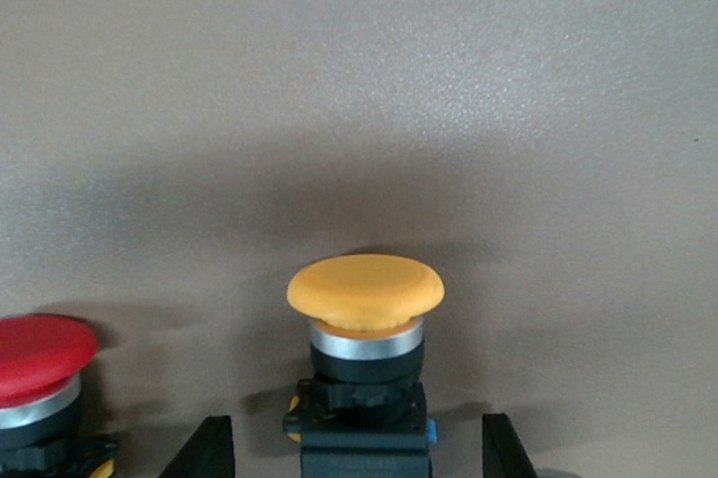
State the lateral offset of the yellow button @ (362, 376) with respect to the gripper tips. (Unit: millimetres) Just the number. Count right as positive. 4
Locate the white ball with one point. can't see any white ball
